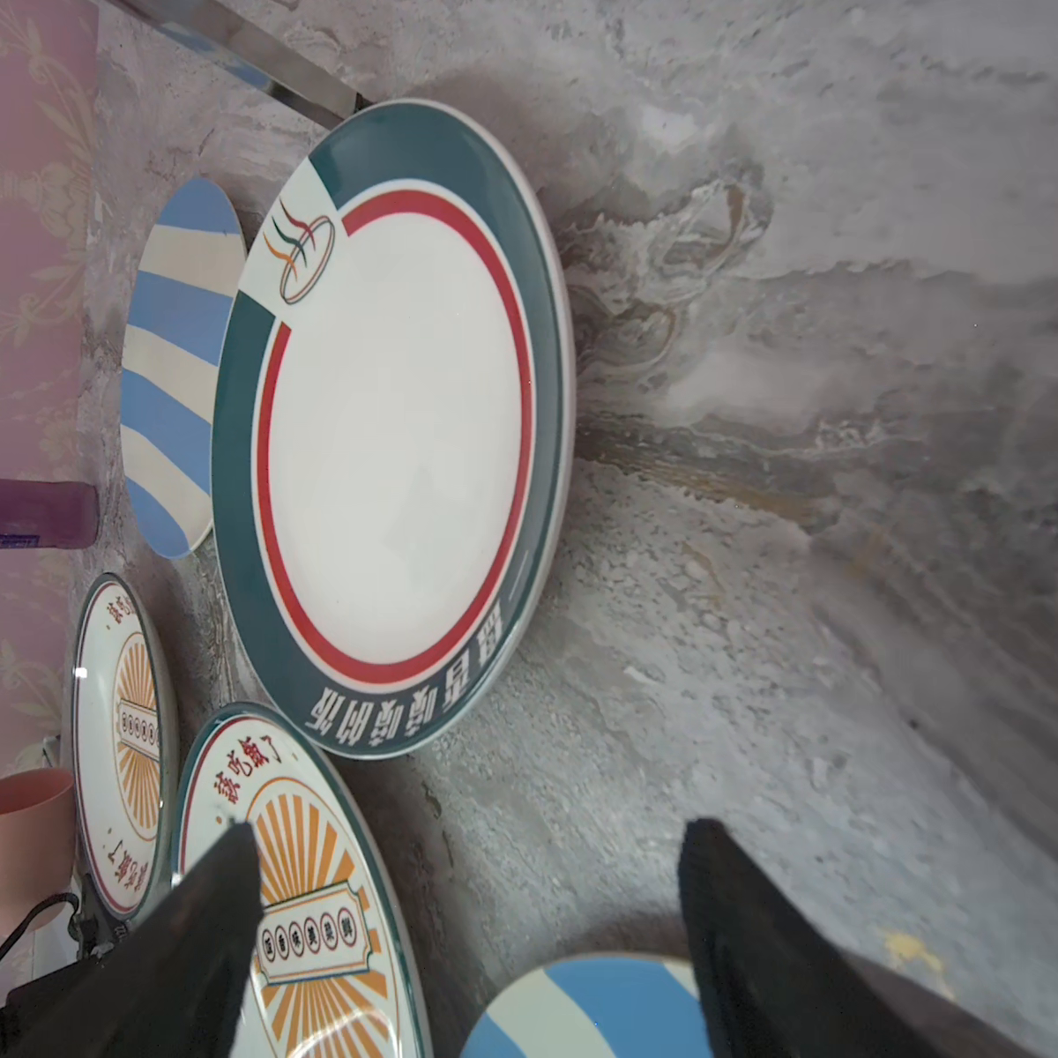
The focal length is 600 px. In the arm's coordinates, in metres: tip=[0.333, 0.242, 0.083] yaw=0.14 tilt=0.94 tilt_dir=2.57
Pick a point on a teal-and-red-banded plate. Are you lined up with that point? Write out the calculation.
Teal-and-red-banded plate: at (394, 387)
Spot straight below the gripper: (668, 756)
Offset right in the image ≈ -0.099 m
Offset up in the image ≈ 0.105 m
Image right, in the arm's axes = (cos(yaw), sin(yaw)) = (cos(0.14), sin(0.14)) = (0.990, 0.140)
Image up, in the arm's axes = (-sin(yaw), cos(yaw)) = (-0.140, 0.990)
Move = offset right × image right + offset up × image up = -0.099 × (0.990, 0.140) + 0.105 × (-0.140, 0.990) = (-0.113, 0.090) m
Goal = tip + move = (0.333, 0.242) + (-0.113, 0.090) = (0.220, 0.332) m
Distance to move = √((-0.113)² + 0.090²) = 0.144 m
Lined up (within 0.02 m)? 0.144 ≥ 0.02, so no
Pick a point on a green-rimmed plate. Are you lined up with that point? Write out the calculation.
Green-rimmed plate: at (335, 982)
Spot straight below the gripper: (668, 756)
Offset right in the image ≈ -0.141 m
Offset up in the image ≈ -0.108 m
Image right, in the arm's axes = (cos(yaw), sin(yaw)) = (cos(0.14), sin(0.14)) = (0.990, 0.140)
Image up, in the arm's axes = (-sin(yaw), cos(yaw)) = (-0.140, 0.990)
Move = offset right × image right + offset up × image up = -0.141 × (0.990, 0.140) + (-0.108) × (-0.140, 0.990) = (-0.124, -0.127) m
Goal = tip + move = (0.333, 0.242) + (-0.124, -0.127) = (0.209, 0.115) m
Distance to move = √((-0.124)² + (-0.127)²) = 0.177 m
Lined up (within 0.02 m)? 0.177 ≥ 0.02, so no
